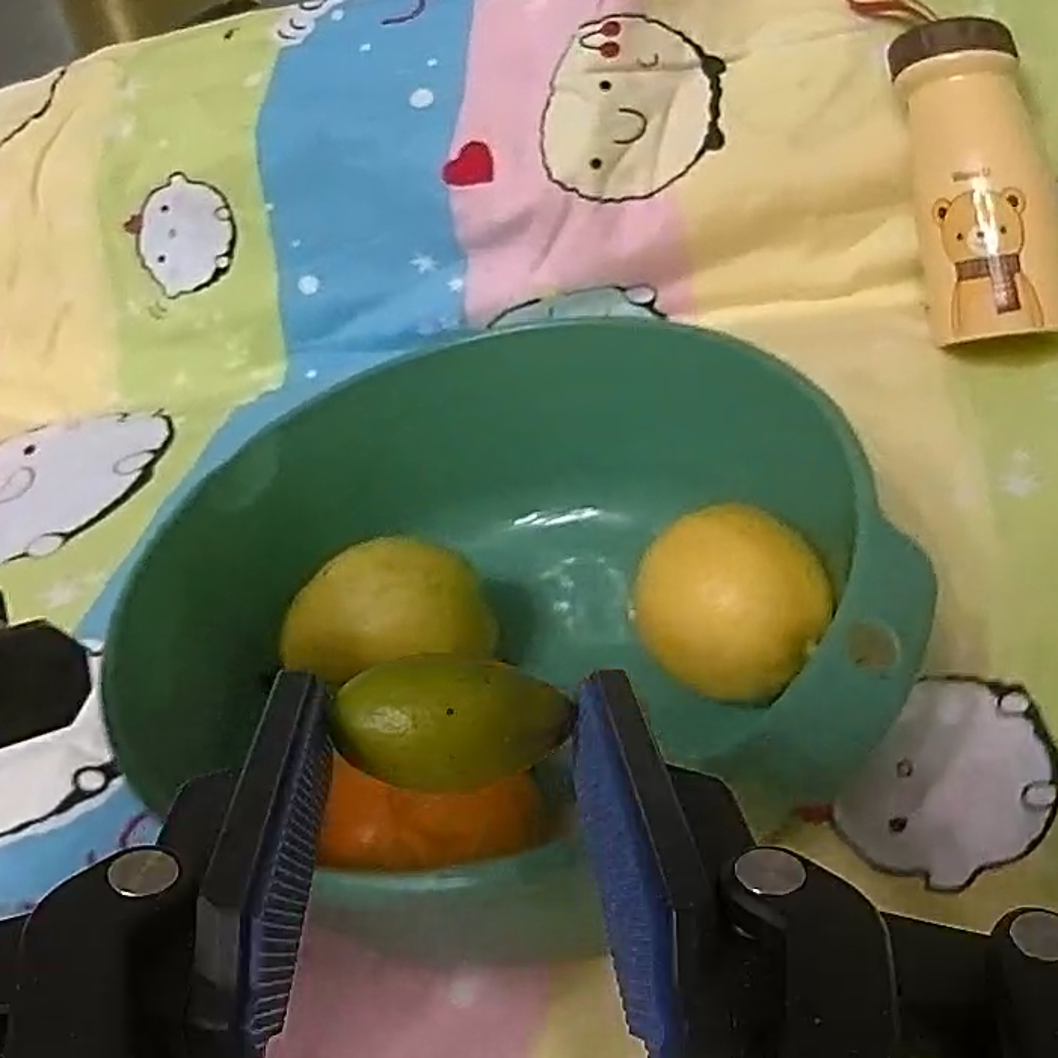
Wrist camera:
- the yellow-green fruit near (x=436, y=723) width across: 1.7 centimetres
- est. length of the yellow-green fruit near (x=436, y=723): 3.0 centimetres
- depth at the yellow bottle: 31.7 centimetres
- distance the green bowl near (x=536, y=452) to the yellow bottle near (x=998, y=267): 20.0 centimetres
